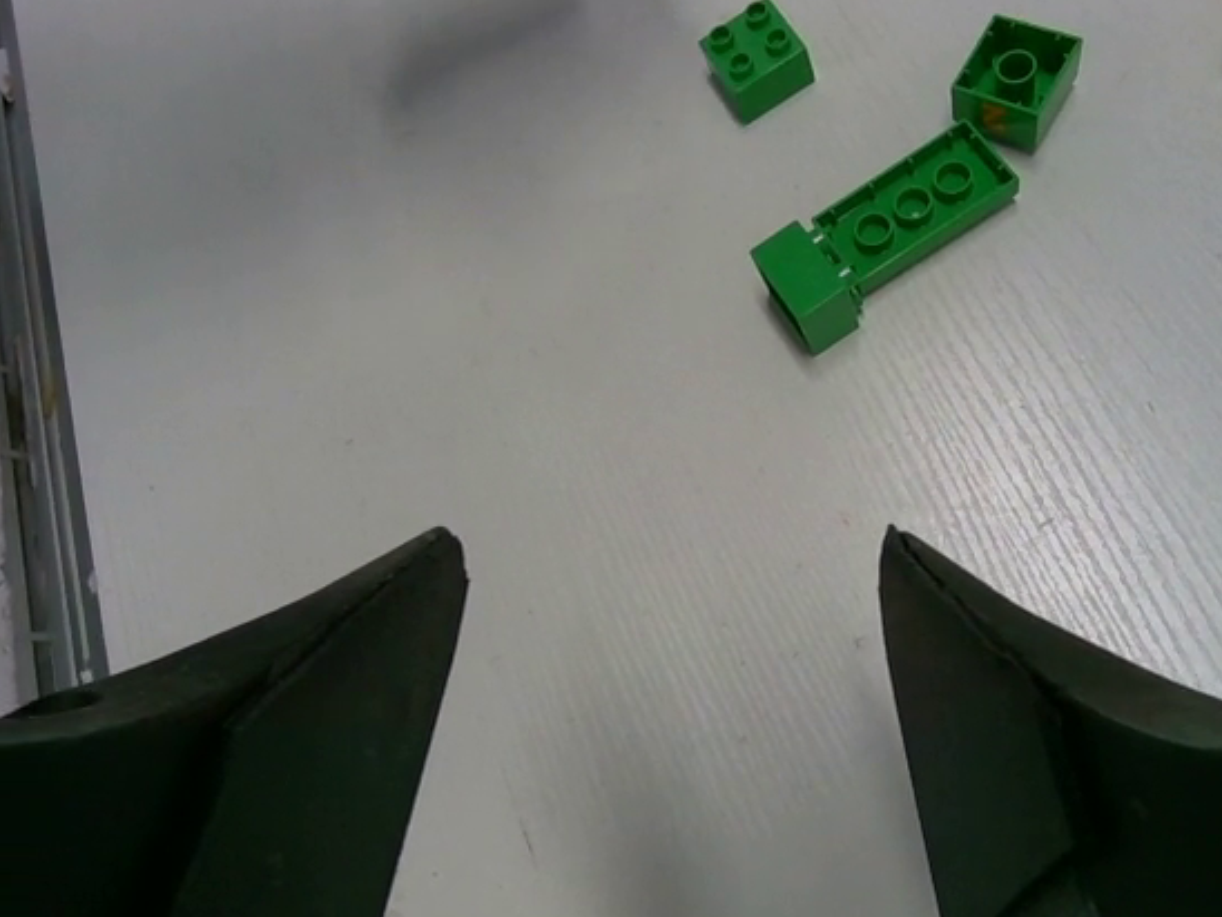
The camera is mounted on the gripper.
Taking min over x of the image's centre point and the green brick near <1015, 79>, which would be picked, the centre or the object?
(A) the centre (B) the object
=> (A)
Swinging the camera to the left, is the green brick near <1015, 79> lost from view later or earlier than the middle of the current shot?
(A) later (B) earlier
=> (B)
